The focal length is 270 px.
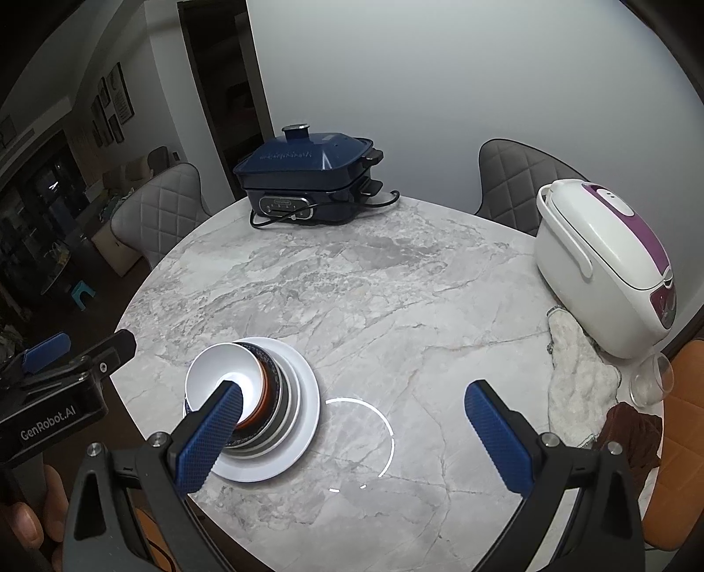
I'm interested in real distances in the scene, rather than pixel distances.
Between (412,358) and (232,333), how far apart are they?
12.25 inches

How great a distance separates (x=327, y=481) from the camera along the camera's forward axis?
0.290 metres

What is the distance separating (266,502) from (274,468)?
0.056m

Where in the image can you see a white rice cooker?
(603, 264)

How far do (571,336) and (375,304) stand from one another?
0.339m

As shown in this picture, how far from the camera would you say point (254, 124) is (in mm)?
3063

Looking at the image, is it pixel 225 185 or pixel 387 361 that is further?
pixel 225 185

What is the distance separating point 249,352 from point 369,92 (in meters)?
1.028

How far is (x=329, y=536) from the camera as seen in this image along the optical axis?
241 millimetres

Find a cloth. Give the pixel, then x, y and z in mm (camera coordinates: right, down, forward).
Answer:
[577,374], at (343, 106, 300)

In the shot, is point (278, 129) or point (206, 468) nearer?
point (206, 468)

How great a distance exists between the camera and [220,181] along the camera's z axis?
2.009 meters

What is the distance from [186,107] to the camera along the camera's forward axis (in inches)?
53.61

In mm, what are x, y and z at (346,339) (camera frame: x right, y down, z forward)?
(-12, 52, 421)

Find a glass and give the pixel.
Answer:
(654, 374)

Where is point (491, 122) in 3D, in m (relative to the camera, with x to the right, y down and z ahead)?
(0.464, -0.618, 0.668)

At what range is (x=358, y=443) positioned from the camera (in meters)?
0.319

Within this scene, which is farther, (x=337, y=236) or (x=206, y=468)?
(x=337, y=236)

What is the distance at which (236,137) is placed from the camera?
3.117 meters

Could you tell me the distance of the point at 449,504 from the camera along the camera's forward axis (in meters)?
0.252

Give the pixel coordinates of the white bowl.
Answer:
[221, 375]
